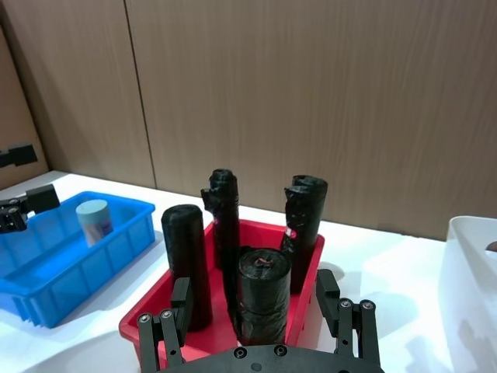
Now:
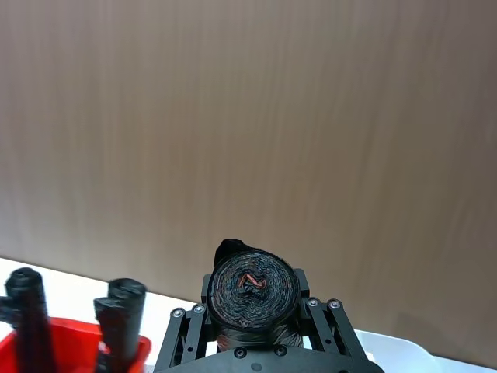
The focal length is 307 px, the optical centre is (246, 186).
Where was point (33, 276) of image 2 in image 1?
[229, 174]
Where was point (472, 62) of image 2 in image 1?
out of view
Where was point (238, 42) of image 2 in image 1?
out of view
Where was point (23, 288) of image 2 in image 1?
[224, 182]
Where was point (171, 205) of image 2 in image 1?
[318, 129]
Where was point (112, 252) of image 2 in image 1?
[260, 179]
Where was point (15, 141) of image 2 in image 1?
[180, 84]
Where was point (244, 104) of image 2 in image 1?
[401, 14]
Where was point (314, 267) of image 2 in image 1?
[471, 183]
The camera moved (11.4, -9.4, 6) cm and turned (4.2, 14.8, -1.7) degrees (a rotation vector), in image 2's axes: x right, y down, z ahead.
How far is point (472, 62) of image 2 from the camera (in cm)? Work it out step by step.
Match in image 1: out of view, so can't triangulate
Depth: about 38.1 cm
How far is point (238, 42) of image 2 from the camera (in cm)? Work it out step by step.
Match in image 1: out of view, so can't triangulate
Depth: about 42.2 cm
